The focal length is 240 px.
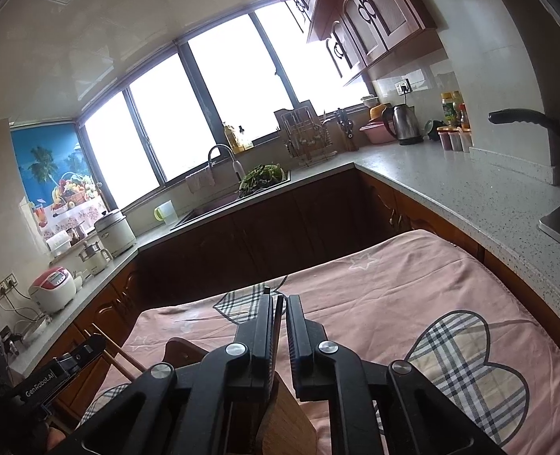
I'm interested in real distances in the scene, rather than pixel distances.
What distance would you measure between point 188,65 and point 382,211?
1933 mm

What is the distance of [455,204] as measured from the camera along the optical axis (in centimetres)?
42.7

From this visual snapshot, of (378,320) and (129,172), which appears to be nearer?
(378,320)

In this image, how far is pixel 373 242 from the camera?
1.277 m

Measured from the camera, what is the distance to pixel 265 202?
1.279 metres

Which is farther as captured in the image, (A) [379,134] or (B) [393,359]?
(A) [379,134]

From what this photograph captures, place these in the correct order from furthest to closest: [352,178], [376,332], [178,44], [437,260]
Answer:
[178,44] → [352,178] → [437,260] → [376,332]

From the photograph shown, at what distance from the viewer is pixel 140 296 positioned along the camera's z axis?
129.0 cm

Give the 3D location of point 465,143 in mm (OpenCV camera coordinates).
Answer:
(690, -321, 666)

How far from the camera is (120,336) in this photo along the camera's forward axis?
3.311 feet

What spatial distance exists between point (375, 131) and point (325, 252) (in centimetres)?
83.9

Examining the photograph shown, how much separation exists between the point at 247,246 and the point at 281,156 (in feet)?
2.404

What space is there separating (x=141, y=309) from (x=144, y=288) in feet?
0.491

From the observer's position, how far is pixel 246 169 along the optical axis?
1746 mm

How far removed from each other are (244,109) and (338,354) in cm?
203.0

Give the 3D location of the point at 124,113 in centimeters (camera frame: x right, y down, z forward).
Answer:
(-146.5, -110.9, 178.4)

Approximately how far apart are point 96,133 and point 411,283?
109.90 inches

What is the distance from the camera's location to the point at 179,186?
1.834 m

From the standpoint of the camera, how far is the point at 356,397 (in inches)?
2.00

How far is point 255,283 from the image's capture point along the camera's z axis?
57.68 inches

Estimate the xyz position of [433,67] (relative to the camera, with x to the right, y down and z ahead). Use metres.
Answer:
(0.764, -0.806, 0.823)

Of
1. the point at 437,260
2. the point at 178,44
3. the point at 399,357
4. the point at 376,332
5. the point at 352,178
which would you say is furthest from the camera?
the point at 178,44
